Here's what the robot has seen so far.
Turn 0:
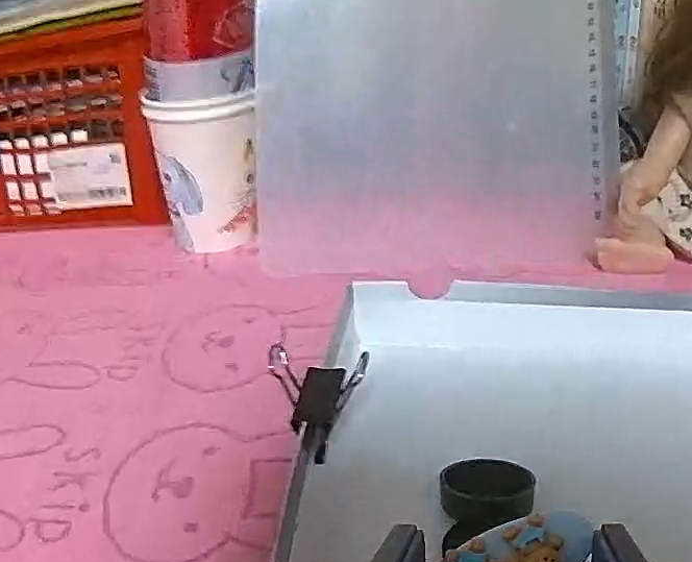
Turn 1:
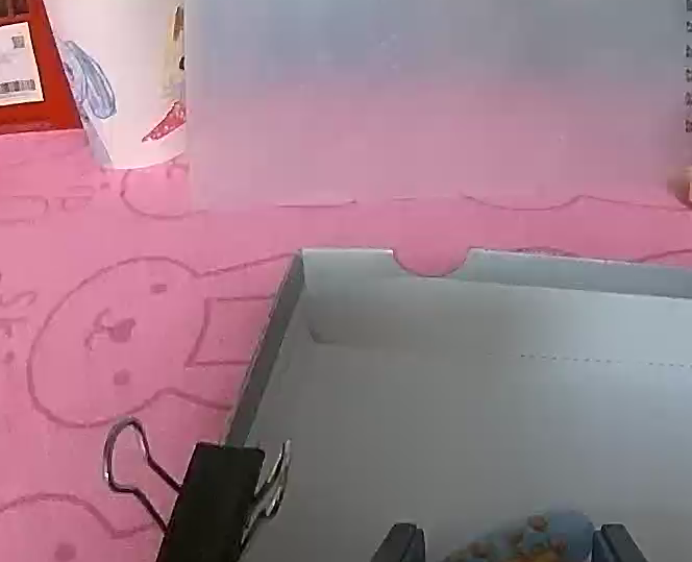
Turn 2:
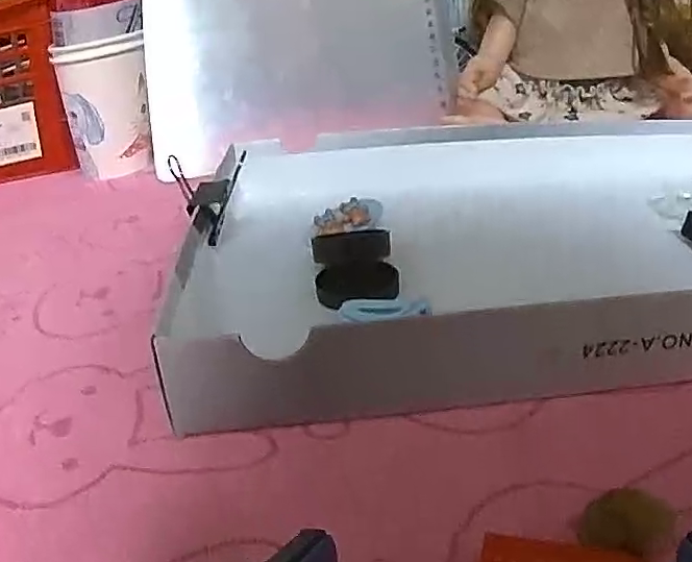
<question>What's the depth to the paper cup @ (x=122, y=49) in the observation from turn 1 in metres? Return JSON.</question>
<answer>{"value_m": 0.303}</answer>
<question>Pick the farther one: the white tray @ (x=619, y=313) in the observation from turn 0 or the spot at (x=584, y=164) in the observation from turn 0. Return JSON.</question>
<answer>{"value": "spot at (x=584, y=164) in the observation from turn 0"}</answer>
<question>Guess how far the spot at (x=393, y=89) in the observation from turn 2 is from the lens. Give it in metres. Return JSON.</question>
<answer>{"value_m": 0.553}</answer>
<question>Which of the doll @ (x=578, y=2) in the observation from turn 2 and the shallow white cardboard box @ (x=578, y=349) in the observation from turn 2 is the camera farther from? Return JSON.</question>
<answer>{"value": "doll"}</answer>
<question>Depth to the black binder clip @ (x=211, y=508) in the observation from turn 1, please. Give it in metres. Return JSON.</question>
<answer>{"value_m": 0.151}</answer>
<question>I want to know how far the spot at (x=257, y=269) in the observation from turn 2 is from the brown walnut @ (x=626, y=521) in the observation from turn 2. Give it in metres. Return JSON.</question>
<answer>{"value_m": 0.214}</answer>
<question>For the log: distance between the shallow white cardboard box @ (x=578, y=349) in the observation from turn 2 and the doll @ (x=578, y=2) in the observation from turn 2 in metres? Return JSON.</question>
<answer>{"value_m": 0.393}</answer>
